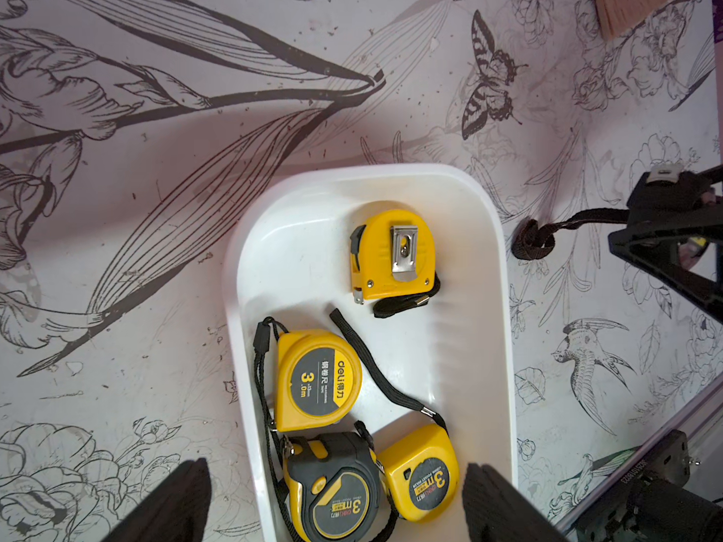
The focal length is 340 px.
**Question:** Tell me the horizontal and vertical moves to align the end effector with the pink brush at (x=624, y=14). Roughly is fine.
**Answer:** Right 26 centimeters; up 16 centimeters

**Question:** Report the depth value at the pink brush at (x=624, y=14). Roughly is fine.
**Answer:** 30 centimeters

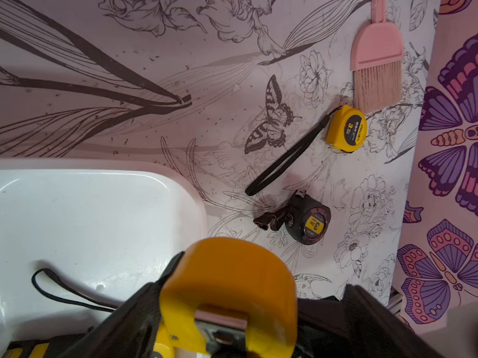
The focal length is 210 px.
**Question:** Tell me the horizontal and vertical moves to align the end effector with the loose yellow tape measure at (x=347, y=127). Roughly is fine.
**Answer:** Right 12 centimeters; up 2 centimeters

**Question:** Report the depth value at the round black tape measure at (x=309, y=221). Roughly is fine.
**Answer:** 26 centimeters

